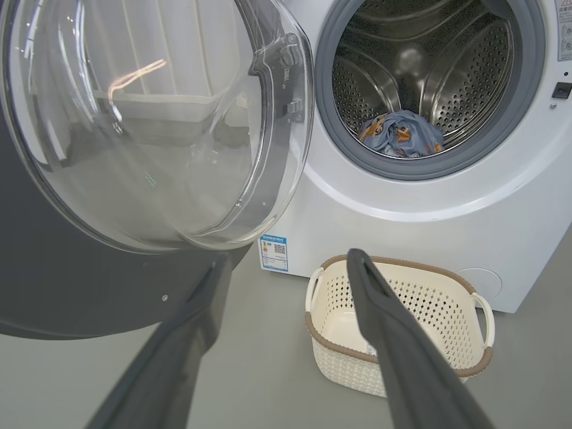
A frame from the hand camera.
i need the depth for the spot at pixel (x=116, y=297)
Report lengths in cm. 25.6cm
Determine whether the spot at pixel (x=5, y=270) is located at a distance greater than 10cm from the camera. Yes
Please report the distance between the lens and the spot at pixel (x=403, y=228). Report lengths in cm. 54.9cm
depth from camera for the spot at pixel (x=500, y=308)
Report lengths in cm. 58.4cm
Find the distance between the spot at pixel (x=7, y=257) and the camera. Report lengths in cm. 18.2cm
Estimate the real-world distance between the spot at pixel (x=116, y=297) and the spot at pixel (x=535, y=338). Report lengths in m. 0.720m
